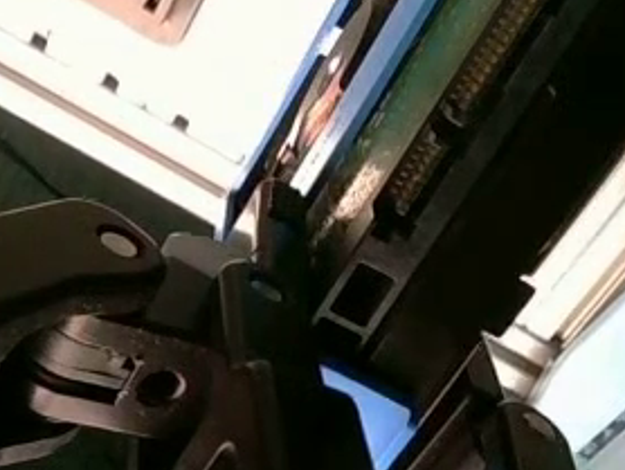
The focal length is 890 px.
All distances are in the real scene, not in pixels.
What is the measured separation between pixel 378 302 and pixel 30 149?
1.247 m

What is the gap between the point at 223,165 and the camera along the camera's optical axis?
46.6cm

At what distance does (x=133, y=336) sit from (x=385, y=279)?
4.0 centimetres

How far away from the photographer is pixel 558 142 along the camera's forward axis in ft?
0.401

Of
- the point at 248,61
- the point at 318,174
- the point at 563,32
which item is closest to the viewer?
the point at 563,32

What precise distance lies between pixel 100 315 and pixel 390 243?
0.044 metres

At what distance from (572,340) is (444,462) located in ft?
1.269

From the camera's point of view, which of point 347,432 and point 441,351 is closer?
point 347,432

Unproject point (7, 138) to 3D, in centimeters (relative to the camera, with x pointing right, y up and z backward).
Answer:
(-43.7, 13.7, -129.2)

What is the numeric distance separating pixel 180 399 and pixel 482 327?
0.152 feet

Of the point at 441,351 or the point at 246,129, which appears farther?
the point at 246,129

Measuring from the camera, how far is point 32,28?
443 mm

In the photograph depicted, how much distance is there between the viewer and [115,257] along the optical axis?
0.107 meters

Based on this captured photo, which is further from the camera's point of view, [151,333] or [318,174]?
[318,174]

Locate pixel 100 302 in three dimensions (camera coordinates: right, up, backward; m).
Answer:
(-0.025, -0.008, -0.102)

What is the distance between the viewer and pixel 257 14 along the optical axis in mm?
436

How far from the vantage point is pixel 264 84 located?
0.449 metres

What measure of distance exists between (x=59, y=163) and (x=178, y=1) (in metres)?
0.929

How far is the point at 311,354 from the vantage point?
0.108 meters

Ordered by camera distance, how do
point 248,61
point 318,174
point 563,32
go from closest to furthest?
point 563,32
point 318,174
point 248,61

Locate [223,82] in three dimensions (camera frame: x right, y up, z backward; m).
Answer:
(-0.044, 0.074, -0.449)

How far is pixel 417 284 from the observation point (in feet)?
0.419

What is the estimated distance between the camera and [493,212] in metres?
0.125
